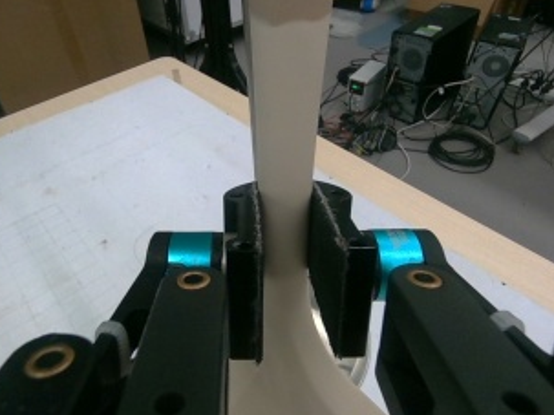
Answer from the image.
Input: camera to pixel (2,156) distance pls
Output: ~516 mm
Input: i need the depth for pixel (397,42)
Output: ~1587 mm
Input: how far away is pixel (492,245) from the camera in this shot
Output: ~401 mm
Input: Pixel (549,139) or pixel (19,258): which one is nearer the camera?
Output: pixel (19,258)
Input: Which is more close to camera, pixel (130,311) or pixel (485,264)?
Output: pixel (130,311)
